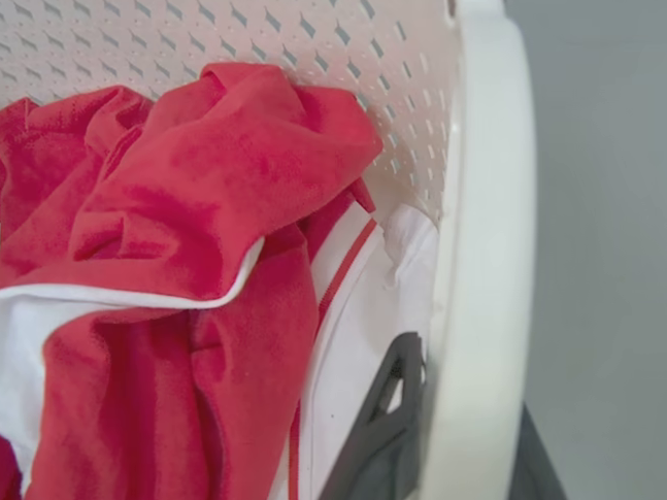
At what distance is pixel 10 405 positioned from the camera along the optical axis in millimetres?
148

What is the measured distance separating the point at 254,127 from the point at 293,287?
48 mm

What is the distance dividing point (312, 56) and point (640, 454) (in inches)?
8.19

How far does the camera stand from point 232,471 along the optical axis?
5.95 inches

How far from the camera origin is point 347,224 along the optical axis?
0.574 ft

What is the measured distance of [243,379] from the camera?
0.496 ft

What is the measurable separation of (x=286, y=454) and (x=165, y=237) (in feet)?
0.246

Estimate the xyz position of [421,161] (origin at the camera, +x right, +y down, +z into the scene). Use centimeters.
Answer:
(3.0, -3.0, 17.4)

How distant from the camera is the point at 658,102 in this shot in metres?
0.230

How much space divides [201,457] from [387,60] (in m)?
0.128

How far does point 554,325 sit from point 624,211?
6.5 centimetres

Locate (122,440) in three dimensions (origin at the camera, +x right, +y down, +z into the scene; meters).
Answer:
(-0.055, 0.051, 0.147)

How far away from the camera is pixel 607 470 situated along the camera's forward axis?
20.3 cm

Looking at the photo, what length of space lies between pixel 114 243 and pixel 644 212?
0.217m

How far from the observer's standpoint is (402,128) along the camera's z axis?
0.559 ft

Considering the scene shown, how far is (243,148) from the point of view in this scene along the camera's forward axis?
0.151 m

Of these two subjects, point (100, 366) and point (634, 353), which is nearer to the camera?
point (100, 366)

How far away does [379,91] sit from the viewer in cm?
16.6

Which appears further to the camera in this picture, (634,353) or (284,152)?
(634,353)

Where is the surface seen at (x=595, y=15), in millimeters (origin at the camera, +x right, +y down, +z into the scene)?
(137, -124, 251)
